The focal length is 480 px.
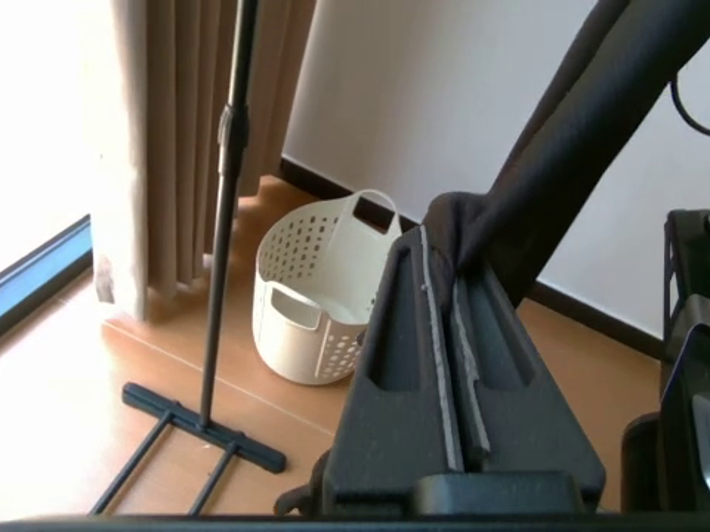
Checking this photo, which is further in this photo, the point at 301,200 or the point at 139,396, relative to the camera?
the point at 301,200

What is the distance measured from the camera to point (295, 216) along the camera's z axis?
4.163 feet

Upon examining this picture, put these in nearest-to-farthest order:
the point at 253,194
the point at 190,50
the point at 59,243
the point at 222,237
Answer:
the point at 222,237
the point at 190,50
the point at 59,243
the point at 253,194

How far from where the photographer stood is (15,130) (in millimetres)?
1123

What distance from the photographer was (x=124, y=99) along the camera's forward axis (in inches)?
31.56

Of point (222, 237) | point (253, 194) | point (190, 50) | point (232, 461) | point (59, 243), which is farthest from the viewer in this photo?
point (253, 194)

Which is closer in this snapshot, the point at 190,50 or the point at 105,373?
the point at 190,50

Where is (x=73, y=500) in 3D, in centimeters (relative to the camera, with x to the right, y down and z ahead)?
(-55.4, 46.5, 99.7)

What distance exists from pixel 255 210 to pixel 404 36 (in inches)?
29.79

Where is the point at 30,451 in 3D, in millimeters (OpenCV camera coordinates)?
(-662, 382, 1042)

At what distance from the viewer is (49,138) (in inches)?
47.69

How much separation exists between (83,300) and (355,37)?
105.5 cm

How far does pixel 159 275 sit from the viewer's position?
1.242m

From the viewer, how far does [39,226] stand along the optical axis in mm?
1324

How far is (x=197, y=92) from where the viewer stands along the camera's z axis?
3.120ft

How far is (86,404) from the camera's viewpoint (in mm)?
1129

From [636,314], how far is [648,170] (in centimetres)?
56.6

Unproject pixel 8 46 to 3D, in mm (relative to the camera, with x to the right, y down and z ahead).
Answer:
(-678, -434, 1006)

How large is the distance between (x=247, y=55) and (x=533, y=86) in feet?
3.481

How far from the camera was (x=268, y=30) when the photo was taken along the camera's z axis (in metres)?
1.212

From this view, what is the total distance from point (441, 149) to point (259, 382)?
0.902 meters

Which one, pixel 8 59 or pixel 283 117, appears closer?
pixel 8 59

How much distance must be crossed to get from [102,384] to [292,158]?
99.4 cm
